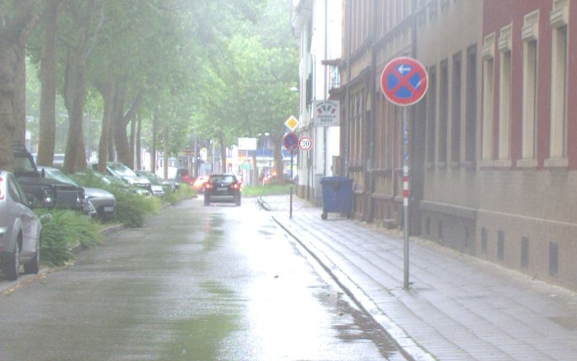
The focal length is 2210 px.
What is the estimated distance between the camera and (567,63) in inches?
1108

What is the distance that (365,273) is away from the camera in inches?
1280

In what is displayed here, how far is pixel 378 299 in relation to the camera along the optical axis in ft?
89.9

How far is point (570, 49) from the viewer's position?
1102 inches

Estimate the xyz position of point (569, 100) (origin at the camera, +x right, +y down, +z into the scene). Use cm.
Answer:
(354, -100, 2785)

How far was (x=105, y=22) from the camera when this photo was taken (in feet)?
235

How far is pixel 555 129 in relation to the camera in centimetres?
3007

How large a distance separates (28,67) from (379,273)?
14.1 meters

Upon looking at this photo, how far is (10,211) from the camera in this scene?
28927 mm

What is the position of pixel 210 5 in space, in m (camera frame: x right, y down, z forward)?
(-2.67, -5.96, 75.84)

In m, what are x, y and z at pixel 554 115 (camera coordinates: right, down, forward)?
(3.60, -0.88, 30.08)

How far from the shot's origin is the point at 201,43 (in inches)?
3084

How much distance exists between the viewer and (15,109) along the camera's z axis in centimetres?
4436

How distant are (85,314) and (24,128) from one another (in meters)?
21.2

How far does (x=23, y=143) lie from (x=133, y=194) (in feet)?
56.5
